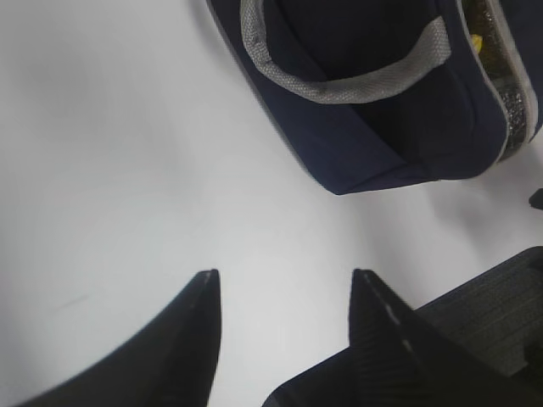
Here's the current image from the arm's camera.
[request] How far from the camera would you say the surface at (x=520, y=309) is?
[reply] 47 cm
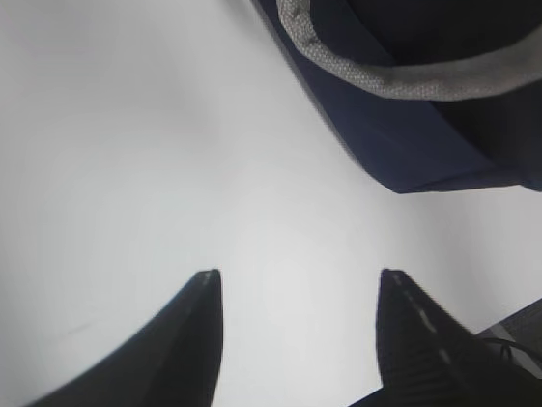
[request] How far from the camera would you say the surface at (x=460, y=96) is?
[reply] 21 cm
